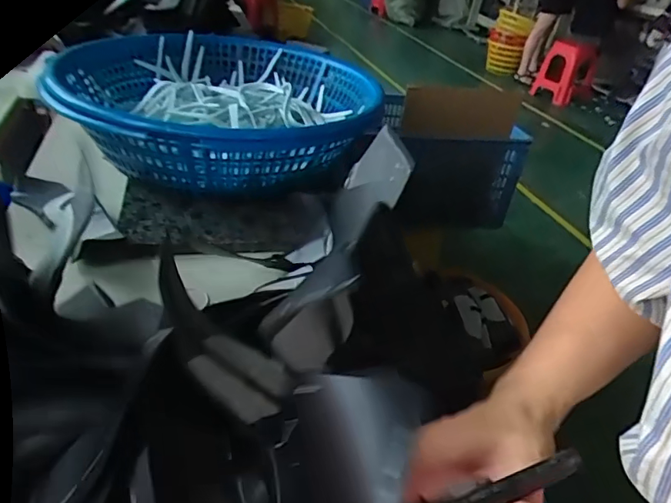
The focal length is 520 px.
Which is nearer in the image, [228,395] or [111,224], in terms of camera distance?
[228,395]

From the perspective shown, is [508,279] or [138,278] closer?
[138,278]

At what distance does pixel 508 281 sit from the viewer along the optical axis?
2.320m

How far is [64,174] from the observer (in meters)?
1.351

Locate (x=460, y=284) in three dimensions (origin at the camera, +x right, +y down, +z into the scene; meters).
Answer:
(0.368, 0.096, 1.522)

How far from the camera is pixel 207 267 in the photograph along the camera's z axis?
2.193ft

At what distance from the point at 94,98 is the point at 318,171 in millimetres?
456

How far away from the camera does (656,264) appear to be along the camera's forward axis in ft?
0.921

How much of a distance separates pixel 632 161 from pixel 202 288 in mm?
505

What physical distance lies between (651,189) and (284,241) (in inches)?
20.67

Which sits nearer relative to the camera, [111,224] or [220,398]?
[220,398]

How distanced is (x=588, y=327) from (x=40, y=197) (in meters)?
0.792

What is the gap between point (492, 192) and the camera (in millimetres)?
1552

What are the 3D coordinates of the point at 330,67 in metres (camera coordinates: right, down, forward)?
(-0.010, -0.372, 1.044)

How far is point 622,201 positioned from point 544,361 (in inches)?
3.96

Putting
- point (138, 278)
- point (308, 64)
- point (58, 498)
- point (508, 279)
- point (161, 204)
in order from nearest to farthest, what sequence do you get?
point (58, 498)
point (138, 278)
point (161, 204)
point (308, 64)
point (508, 279)

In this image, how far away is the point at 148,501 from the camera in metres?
0.274

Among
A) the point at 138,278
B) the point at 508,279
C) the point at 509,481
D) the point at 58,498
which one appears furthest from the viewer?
the point at 508,279

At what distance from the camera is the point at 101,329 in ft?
1.653

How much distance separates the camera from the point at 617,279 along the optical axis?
308 mm

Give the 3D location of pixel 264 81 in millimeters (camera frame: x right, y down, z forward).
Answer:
(-140, -336, 1021)

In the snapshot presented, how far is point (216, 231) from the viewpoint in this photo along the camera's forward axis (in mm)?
740

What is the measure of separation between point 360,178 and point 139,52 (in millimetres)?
768
